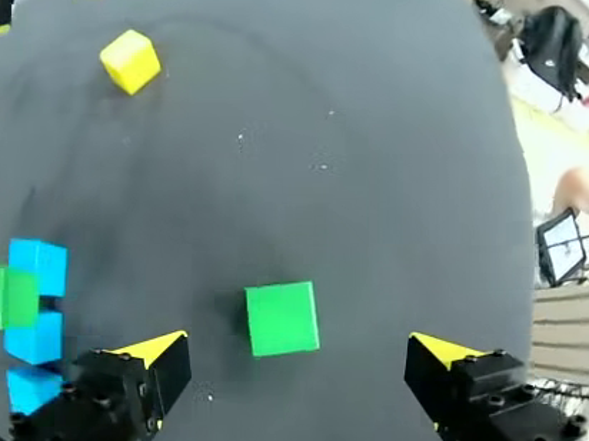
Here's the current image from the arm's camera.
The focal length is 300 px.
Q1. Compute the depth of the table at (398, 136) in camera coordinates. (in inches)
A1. 7.4 in.

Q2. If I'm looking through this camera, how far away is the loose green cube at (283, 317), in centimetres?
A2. 12.6 cm.

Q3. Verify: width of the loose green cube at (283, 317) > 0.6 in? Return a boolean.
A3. True

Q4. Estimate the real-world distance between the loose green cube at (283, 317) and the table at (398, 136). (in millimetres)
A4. 140 mm.

